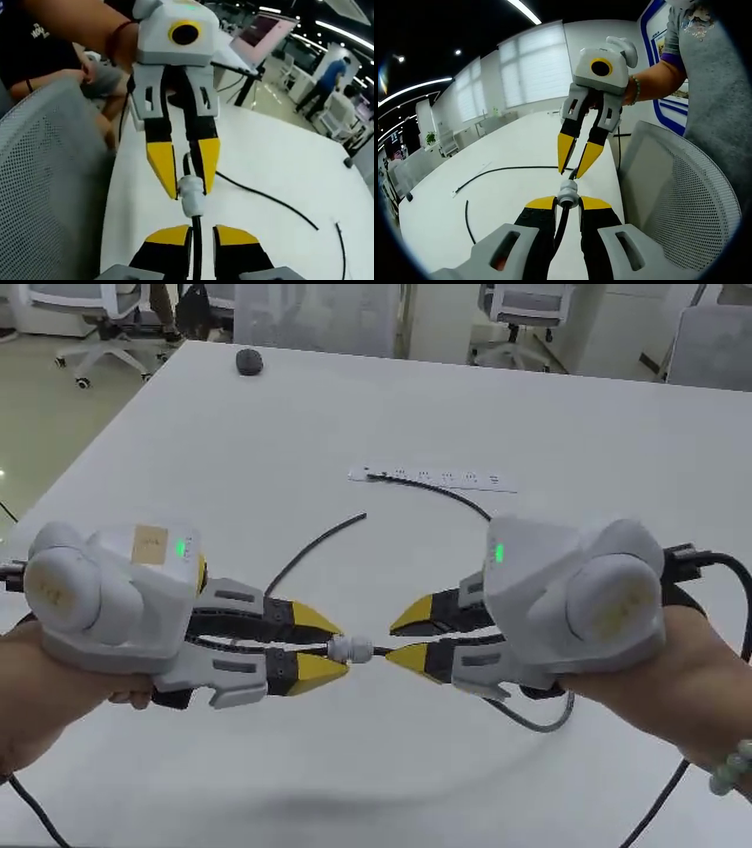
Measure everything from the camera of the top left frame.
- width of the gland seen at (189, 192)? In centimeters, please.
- 1.8 centimeters
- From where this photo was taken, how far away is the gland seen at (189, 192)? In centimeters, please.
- 12.9 centimeters
